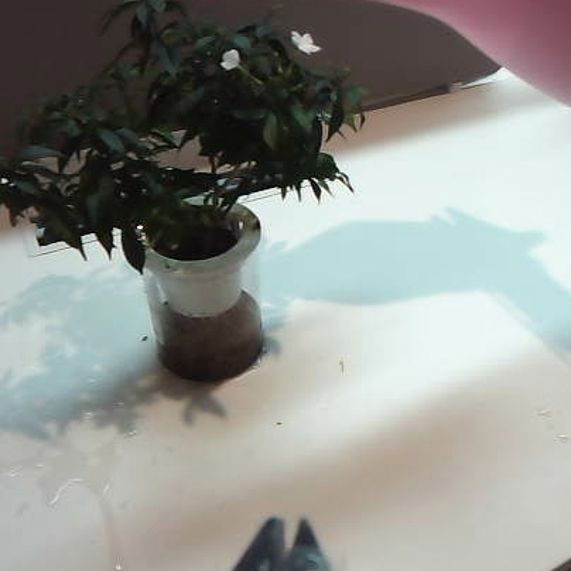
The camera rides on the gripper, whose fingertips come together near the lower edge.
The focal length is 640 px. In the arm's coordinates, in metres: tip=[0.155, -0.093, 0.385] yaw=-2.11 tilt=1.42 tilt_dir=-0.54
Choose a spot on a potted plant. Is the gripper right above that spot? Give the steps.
Potted plant: at (233, 95)
Where the gripper would land: below the picture
Gap right in the picture ≈ -0.069 m
Gap up in the picture ≈ 0.339 m
Picture right, in the arm's axes = (cos(yaw), sin(yaw)) = (cos(-2.11), sin(-2.11)) = (-0.513, -0.858)
Picture up, in the arm's axes = (-sin(yaw), cos(yaw)) = (0.858, -0.513)
Move = gap right × picture right + gap up × picture up = -0.069 × (-0.513, -0.858) + 0.339 × (0.858, -0.513) = (0.326, -0.115) m
Target = tip + move = (0.155, -0.093) + (0.326, -0.115) = (0.481, -0.208) m
Length of the move = √(0.326² + (-0.115)²) = 0.346 m
Lined up (within 0.02 m)? 0.346 ≥ 0.02, so no
